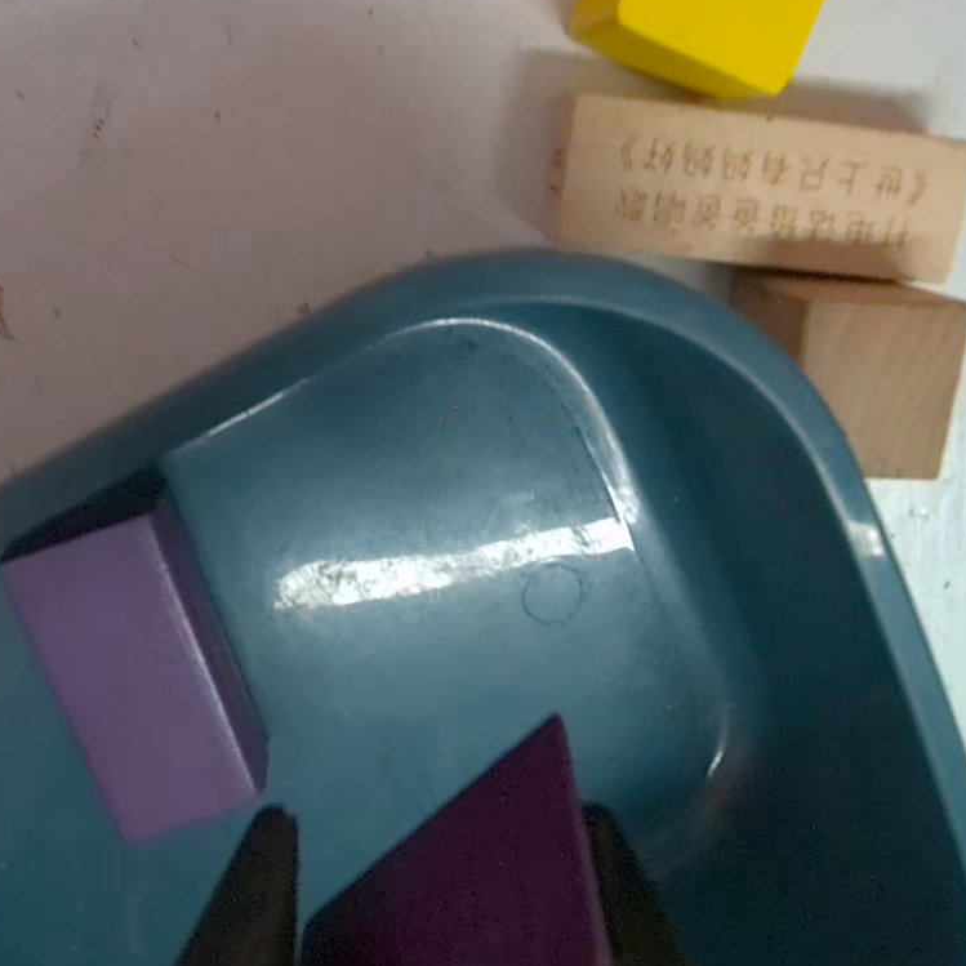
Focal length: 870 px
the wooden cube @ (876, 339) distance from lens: 14 centimeters
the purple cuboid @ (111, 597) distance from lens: 16 centimeters
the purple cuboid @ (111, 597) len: 6 centimeters
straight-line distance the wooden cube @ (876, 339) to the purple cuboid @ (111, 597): 14 centimeters
